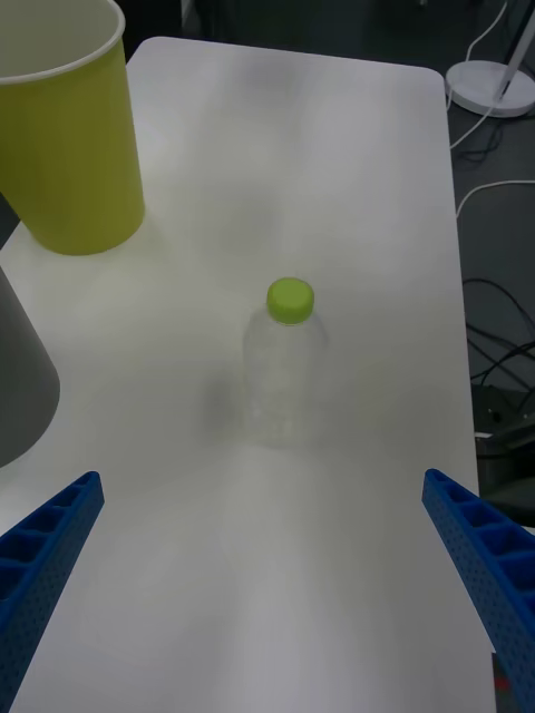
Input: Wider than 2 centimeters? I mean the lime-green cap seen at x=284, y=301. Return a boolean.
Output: true
